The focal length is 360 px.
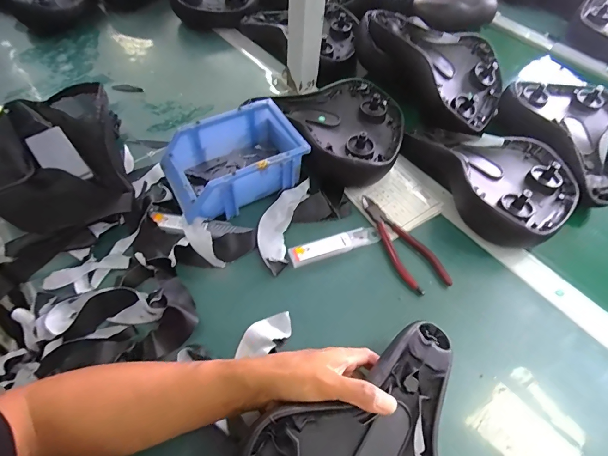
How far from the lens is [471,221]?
1.613 feet

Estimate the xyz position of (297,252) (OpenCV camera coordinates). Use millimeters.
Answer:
(-9, 30, 453)

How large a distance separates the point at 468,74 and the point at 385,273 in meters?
0.404

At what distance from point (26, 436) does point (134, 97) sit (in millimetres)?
553

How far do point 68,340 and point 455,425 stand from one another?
16.14 inches

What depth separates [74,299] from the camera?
0.400 meters

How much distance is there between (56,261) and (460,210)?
527 mm

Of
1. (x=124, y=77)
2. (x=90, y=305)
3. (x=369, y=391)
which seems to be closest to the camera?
(x=369, y=391)

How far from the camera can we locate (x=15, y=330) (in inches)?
15.83

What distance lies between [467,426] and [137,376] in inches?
12.77

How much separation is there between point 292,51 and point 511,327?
1.722ft

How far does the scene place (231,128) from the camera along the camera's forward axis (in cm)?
51.8

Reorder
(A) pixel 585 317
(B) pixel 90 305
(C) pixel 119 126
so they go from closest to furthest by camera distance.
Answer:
(B) pixel 90 305 < (A) pixel 585 317 < (C) pixel 119 126

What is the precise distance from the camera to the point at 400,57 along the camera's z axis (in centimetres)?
61.0

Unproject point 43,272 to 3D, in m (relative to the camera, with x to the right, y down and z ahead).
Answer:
(-0.323, 0.055, 0.427)

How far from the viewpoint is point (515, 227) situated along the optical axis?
459 mm

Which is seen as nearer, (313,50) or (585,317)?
(585,317)

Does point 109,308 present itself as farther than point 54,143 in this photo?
No

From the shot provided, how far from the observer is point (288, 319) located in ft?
1.340

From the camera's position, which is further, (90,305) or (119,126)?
(119,126)

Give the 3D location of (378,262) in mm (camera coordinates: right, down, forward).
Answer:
(95, 44, 460)

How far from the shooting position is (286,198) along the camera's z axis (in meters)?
0.500

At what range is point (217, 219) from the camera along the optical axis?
1.570 ft
